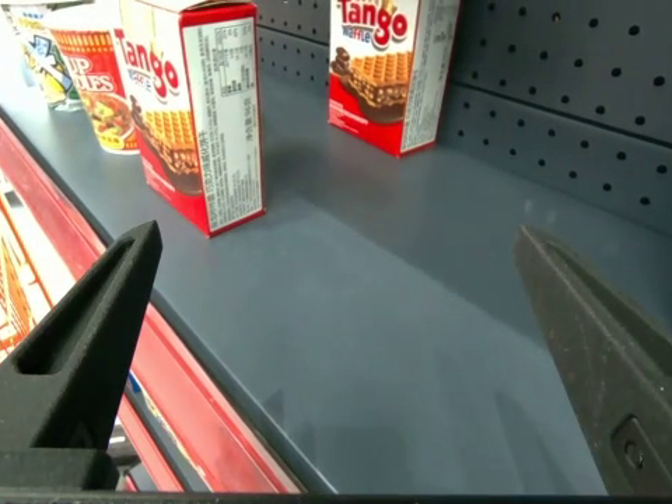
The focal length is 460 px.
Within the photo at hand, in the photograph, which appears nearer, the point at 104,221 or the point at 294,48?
the point at 104,221

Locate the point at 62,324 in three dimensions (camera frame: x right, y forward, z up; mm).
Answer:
(-52, 83, -14)

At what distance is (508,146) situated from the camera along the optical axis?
35.9 cm

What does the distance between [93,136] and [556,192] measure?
1.237 feet

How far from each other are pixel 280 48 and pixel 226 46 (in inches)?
10.96

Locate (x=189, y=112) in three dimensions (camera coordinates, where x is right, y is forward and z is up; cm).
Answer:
(-7.5, 23.0, 7.1)

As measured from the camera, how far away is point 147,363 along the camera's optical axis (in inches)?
9.86

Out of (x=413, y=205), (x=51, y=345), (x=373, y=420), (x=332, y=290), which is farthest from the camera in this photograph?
(x=413, y=205)

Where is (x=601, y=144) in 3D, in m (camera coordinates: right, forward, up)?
(0.175, 0.313, 0.071)

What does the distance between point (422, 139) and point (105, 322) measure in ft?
1.096

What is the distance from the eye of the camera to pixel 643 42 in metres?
0.276

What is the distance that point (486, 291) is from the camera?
0.256 meters

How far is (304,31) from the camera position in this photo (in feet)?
1.469

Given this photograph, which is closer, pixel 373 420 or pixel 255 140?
pixel 373 420

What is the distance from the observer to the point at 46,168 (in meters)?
0.350

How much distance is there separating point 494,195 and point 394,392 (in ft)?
0.615

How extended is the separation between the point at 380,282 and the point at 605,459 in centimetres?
17.2

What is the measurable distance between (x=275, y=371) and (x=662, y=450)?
15.9 centimetres

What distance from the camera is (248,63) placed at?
9.38 inches

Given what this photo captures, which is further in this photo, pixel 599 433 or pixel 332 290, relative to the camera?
pixel 332 290

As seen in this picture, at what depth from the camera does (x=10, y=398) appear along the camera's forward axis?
2.64 inches

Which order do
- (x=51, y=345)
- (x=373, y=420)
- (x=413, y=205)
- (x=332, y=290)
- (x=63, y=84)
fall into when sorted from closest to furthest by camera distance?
(x=51, y=345) < (x=373, y=420) < (x=332, y=290) < (x=413, y=205) < (x=63, y=84)

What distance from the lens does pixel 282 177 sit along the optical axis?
0.341 m
